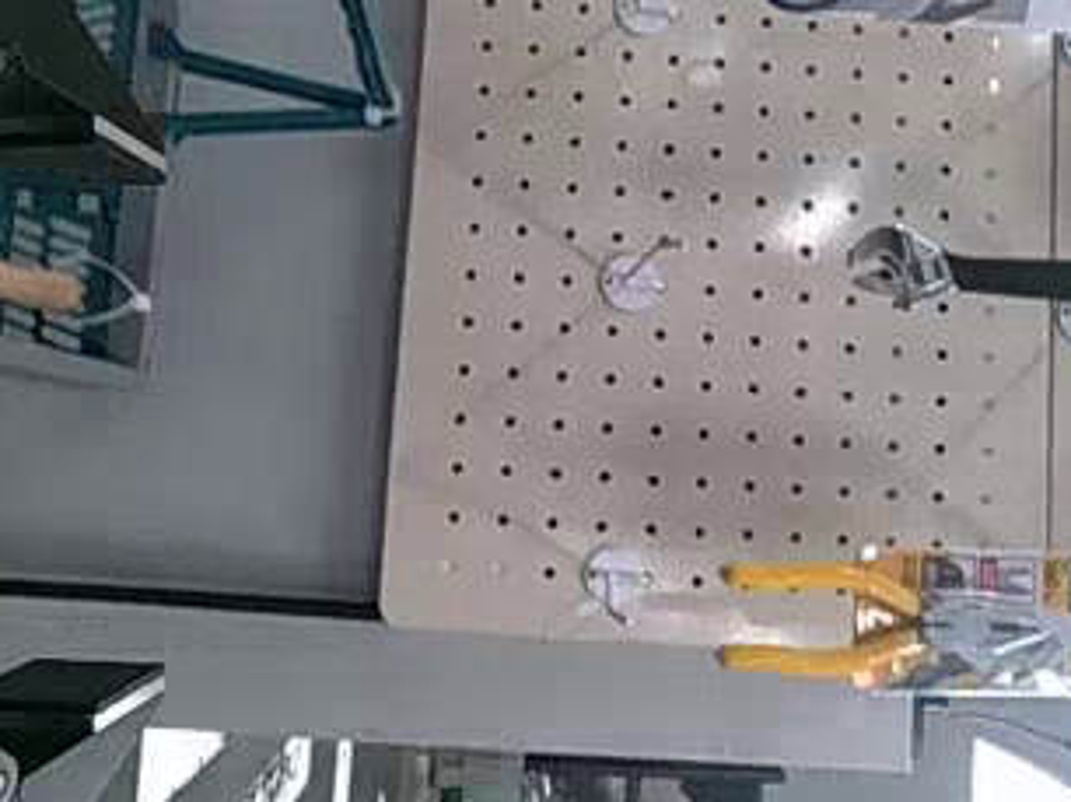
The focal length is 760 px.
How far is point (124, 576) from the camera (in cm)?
46.8
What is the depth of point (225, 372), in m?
0.48
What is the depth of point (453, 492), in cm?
44.6
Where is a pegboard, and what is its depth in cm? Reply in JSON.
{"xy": [768, 422], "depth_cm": 45.4}
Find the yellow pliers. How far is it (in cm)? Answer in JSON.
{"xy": [887, 649], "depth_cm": 35.3}
